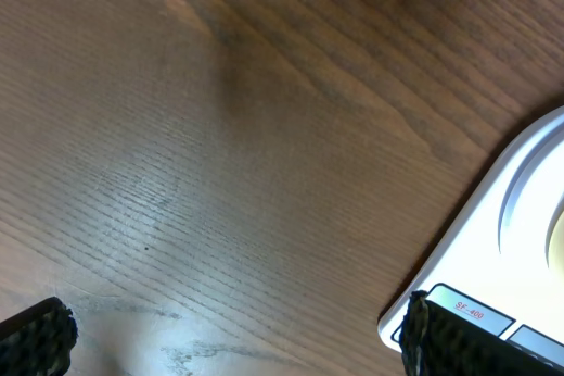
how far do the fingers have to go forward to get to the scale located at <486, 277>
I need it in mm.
approx. 112 mm
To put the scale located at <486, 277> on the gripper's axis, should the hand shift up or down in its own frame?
down
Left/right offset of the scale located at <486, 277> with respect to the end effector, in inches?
right: 6.4 in
